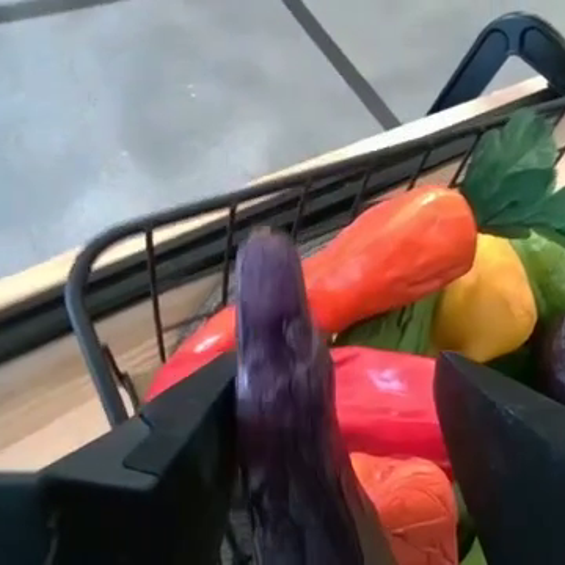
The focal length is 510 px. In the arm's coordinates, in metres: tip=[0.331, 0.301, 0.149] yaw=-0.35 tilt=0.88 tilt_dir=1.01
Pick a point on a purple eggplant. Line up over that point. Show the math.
Purple eggplant: pixel (277, 369)
Where the gripper would land: (252, 478)
Offset right in the image: about -0.019 m, ignoring height (the point only appears right of the landing spot because of the viewpoint)
Offset up in the image: about -0.008 m, ignoring height (the point only appears above the landing spot because of the viewpoint)
Image right, in the arm's axes = (cos(yaw), sin(yaw)) = (cos(-0.35), sin(-0.35)) = (0.939, -0.343)
Image up, in the arm's axes = (-sin(yaw), cos(yaw)) = (0.343, 0.939)
Move = offset right * image right + offset up * image up = -0.019 * (0.939, -0.343) + (-0.008) * (0.343, 0.939) = (-0.021, -0.001) m
New position = tip + move = (0.331, 0.301) + (-0.021, -0.001) = (0.310, 0.300) m
Distance to move = sqrt((-0.021)^2 + (-0.001)^2) = 0.021 m
Already lined up (within 0.02 m)? 0.021 >= 0.02, so no
